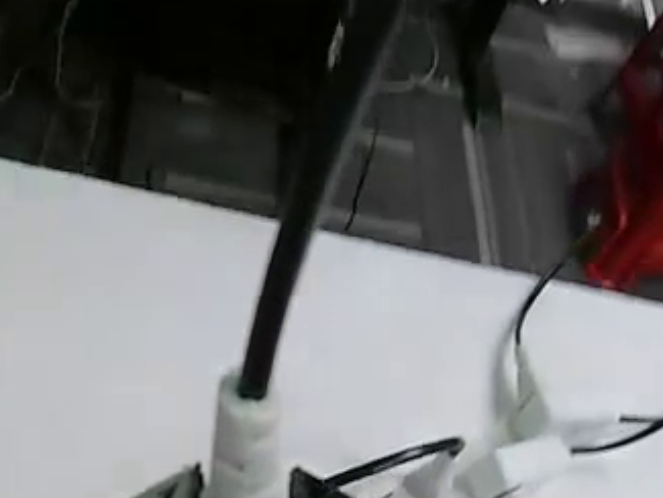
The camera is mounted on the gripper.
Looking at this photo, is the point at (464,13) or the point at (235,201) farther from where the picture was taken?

The point at (464,13) is farther.

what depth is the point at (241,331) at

I'd say 0.51 m.

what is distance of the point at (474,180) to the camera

Close to 1.87 m.

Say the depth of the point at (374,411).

I'd estimate 0.50 m.

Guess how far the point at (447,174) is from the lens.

About 1.85 m.

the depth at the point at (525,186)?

1.89 m from the camera.

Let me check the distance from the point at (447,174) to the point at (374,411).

It comes to 1.39 m.

